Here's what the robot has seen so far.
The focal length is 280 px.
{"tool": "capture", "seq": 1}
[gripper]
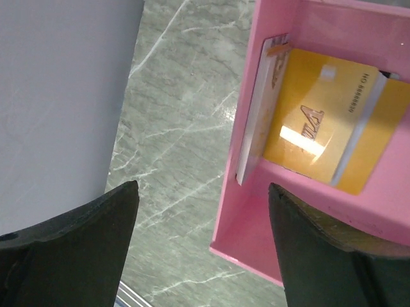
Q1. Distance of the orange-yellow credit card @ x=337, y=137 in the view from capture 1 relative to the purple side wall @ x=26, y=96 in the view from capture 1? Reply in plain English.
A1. The distance of the purple side wall @ x=26, y=96 in the view from capture 1 from the orange-yellow credit card @ x=337, y=137 in the view from capture 1 is about 0.240 m.

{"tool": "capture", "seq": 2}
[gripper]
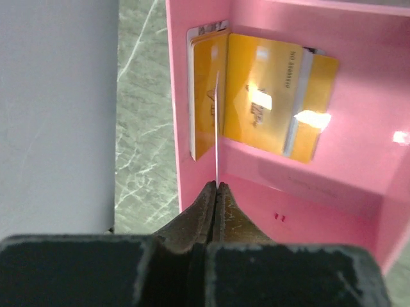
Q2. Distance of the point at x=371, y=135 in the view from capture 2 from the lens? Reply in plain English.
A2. The estimated depth of the point at x=371, y=135 in the view from capture 2 from the camera is 0.186 m.

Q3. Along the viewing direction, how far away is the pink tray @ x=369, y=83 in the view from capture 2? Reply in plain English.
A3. The pink tray @ x=369, y=83 in the view from capture 2 has a depth from the camera of 0.172 m.

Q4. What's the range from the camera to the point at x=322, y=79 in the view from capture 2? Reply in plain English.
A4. The distance between the lens and the point at x=322, y=79 in the view from capture 2 is 0.183 m.

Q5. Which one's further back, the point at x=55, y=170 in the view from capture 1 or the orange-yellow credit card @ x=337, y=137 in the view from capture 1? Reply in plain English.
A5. Depth comparison of the point at x=55, y=170 in the view from capture 1 and the orange-yellow credit card @ x=337, y=137 in the view from capture 1: the farther is the point at x=55, y=170 in the view from capture 1.

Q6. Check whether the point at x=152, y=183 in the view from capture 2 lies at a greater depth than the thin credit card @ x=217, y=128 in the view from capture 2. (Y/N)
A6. Y

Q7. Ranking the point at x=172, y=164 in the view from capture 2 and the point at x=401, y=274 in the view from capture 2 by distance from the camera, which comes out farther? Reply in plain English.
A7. In terms of distance to the camera, between the point at x=172, y=164 in the view from capture 2 and the point at x=401, y=274 in the view from capture 2 the larger belongs to the point at x=172, y=164 in the view from capture 2.

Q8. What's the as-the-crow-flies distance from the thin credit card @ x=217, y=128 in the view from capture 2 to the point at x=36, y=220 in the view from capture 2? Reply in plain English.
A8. The straight-line distance between the thin credit card @ x=217, y=128 in the view from capture 2 and the point at x=36, y=220 in the view from capture 2 is 0.254 m.

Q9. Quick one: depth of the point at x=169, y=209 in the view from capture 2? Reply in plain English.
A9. The point at x=169, y=209 in the view from capture 2 appears at a camera distance of 0.359 m.

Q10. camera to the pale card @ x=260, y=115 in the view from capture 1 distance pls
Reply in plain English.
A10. The estimated depth of the pale card @ x=260, y=115 in the view from capture 1 from the camera is 0.168 m.

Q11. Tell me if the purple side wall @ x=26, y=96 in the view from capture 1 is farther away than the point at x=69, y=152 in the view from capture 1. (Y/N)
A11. N

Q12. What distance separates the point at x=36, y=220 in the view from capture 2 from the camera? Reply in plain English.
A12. The camera is separated from the point at x=36, y=220 in the view from capture 2 by 0.339 m.

